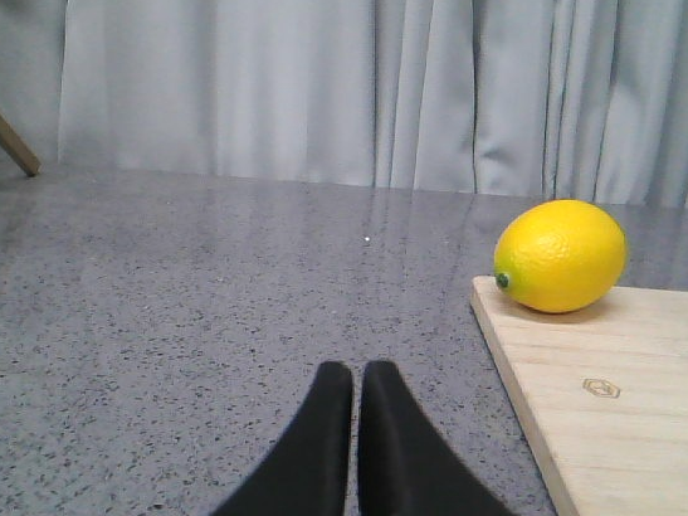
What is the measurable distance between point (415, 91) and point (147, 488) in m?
0.553

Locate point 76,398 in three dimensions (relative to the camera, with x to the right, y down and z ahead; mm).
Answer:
(-127, 66, 303)

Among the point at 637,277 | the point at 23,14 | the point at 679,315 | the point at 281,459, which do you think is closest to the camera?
the point at 281,459

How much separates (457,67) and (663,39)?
0.748ft

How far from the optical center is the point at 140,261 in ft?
1.544

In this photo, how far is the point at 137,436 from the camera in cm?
27.9

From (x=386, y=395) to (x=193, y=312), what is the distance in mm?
315

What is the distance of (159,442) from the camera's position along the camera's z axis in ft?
0.906

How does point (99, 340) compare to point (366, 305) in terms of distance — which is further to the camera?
point (366, 305)

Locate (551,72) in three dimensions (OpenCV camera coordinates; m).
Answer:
(0.233, -0.208, 0.686)

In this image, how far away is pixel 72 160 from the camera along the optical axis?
2.419ft

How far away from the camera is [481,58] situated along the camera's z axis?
0.713 metres

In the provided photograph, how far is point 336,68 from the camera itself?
0.695 metres

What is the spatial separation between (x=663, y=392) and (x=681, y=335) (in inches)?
3.11

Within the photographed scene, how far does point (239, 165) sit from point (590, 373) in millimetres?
529

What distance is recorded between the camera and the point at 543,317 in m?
0.374

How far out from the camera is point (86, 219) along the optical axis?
55.3 cm

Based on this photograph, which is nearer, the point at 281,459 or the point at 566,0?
the point at 281,459

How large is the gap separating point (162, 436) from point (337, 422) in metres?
0.212

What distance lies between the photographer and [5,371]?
1.051 ft

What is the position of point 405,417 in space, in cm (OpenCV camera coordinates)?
(0.9, 2.3, 9.1)

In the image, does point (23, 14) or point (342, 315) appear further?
point (23, 14)

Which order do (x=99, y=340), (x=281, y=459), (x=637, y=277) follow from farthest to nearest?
(x=637, y=277), (x=99, y=340), (x=281, y=459)
